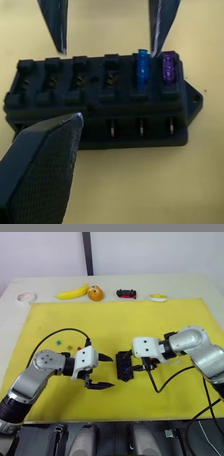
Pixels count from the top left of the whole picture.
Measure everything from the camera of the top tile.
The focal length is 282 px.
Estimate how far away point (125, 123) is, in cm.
13.9
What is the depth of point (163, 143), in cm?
14.2
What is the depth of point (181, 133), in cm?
13.9
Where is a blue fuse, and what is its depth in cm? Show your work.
Location: (143, 68)
Edge pixels: (142, 49), (142, 89)
Span in pixels = 89 - 49 = 40 px
True span: about 2.0 cm
Distance from the camera = focal length * true span / span in pixels = 282 * 2.0 / 40 = 14.1 cm
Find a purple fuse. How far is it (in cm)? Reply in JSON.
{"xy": [168, 67], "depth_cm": 13.7}
